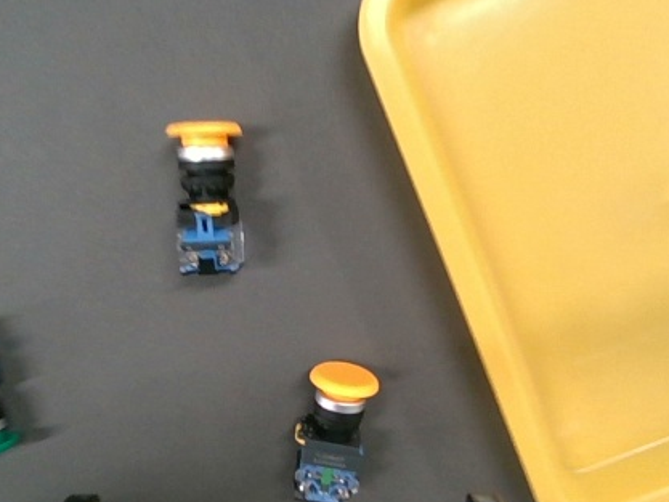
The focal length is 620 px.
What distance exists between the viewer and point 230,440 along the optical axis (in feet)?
1.22

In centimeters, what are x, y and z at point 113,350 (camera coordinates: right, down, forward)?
(-13.2, 5.9, 36.2)

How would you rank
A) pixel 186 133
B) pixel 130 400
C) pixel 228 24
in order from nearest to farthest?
pixel 186 133 < pixel 228 24 < pixel 130 400

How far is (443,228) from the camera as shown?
0.32 meters

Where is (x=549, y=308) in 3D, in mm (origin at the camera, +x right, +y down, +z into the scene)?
(124, 34, 361)

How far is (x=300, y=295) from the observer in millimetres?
360

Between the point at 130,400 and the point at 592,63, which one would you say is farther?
the point at 130,400

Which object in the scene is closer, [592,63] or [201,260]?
[201,260]

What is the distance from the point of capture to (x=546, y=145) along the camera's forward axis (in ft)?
1.14

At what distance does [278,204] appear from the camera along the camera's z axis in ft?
1.16

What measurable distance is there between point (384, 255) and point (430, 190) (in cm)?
5.5

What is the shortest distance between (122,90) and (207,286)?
11.7 centimetres

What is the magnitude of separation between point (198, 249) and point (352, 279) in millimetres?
91

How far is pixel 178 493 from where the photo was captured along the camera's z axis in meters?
0.38

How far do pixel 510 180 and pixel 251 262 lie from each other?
152 millimetres

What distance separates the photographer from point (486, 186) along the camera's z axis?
0.35 metres

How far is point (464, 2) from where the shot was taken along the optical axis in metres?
0.34

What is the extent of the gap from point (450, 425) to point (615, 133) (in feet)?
0.63

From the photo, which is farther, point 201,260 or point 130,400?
point 130,400

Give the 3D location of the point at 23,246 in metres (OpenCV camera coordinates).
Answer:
(-0.179, -0.003, 0.351)

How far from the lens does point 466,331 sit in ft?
1.20

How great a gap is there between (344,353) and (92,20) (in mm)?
231

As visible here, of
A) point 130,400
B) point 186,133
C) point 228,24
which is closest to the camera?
point 186,133
